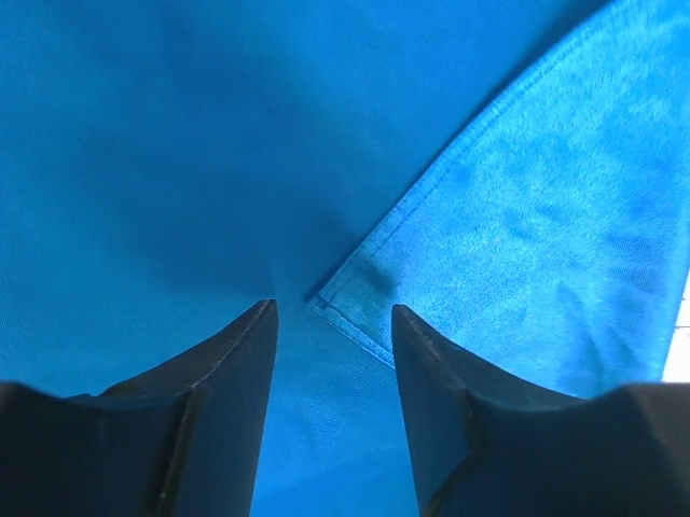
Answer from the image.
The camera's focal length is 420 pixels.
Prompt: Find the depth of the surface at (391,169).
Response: Approximately 14.6 cm.

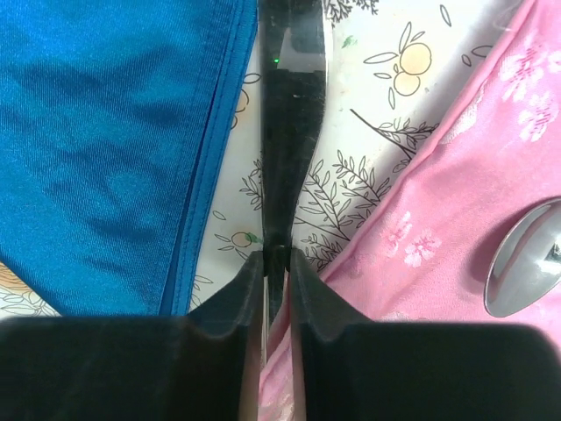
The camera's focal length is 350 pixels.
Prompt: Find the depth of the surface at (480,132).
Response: Approximately 10.4 cm.

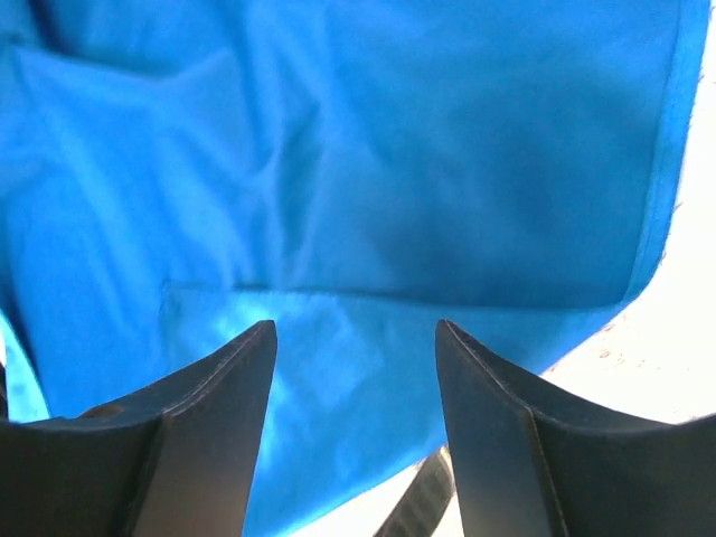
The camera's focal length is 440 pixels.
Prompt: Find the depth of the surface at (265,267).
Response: Approximately 23.5 cm.

